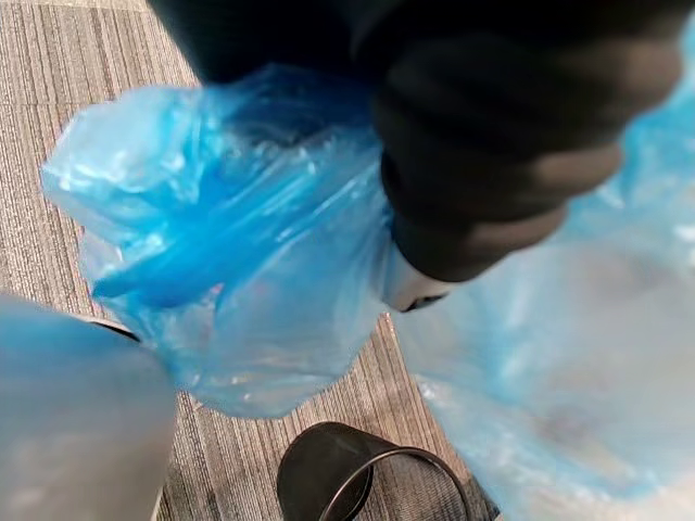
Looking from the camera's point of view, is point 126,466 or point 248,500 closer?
point 126,466

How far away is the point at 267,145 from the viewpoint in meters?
0.089

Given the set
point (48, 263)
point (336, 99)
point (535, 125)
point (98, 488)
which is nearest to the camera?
point (535, 125)

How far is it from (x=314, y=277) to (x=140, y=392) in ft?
0.336

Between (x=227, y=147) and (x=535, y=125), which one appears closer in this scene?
(x=535, y=125)

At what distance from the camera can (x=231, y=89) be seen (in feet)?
0.276

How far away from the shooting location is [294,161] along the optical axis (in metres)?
0.090

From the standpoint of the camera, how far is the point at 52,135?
0.518 m

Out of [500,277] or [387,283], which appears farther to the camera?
[500,277]

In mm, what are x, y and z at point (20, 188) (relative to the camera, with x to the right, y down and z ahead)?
(-505, -124, 488)

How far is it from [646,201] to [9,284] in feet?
2.273

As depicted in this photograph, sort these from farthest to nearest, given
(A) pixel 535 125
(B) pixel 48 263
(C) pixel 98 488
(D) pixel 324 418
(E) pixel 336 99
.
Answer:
(D) pixel 324 418
(B) pixel 48 263
(C) pixel 98 488
(E) pixel 336 99
(A) pixel 535 125

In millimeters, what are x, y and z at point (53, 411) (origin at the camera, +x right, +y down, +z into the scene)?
(-104, 48, 112)

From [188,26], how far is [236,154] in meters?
0.029

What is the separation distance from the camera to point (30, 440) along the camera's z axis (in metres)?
0.106

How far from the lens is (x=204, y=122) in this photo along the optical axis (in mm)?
88

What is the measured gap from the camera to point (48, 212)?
1.635 ft

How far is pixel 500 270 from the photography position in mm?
155

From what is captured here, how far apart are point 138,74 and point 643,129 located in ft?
2.480

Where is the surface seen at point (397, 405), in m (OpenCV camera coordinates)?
(0.085, 0.281, 0.685)

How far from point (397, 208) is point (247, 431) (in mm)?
593

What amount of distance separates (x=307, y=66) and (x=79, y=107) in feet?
2.234

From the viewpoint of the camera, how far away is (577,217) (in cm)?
13.0
